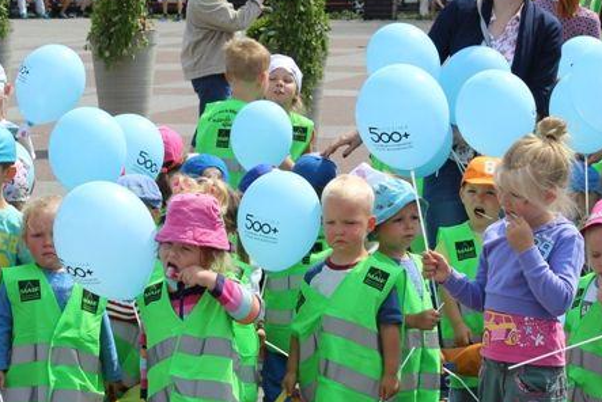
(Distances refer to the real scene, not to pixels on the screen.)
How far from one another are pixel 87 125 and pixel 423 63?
1761 millimetres

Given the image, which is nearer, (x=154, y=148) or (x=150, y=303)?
(x=150, y=303)

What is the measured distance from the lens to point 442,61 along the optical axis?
763 cm

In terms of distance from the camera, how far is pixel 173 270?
5291mm

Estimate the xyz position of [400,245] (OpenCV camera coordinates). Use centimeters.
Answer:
(36, 16, 573)

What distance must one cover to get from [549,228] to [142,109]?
35.1 ft

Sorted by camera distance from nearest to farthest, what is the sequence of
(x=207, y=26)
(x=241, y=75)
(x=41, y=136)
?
(x=241, y=75) → (x=207, y=26) → (x=41, y=136)

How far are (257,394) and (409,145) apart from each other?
3.77ft

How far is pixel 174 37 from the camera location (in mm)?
30661

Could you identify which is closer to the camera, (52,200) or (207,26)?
(52,200)

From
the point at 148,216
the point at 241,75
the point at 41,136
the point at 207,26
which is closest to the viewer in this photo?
the point at 148,216

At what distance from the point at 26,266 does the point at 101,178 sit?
925 mm

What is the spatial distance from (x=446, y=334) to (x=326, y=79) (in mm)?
14945

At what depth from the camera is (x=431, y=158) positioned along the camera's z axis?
246 inches

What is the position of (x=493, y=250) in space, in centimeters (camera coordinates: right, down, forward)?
(65, 17, 526)

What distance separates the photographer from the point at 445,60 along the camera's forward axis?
24.9 feet

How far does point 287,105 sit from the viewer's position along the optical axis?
7987 millimetres

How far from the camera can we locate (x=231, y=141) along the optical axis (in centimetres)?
735

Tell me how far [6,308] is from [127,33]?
966 centimetres

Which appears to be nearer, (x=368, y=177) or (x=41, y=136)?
(x=368, y=177)

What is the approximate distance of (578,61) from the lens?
6.44 meters

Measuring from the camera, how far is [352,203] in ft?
18.2

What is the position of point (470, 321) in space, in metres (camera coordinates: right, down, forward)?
(0.71, 0.50, 6.56)
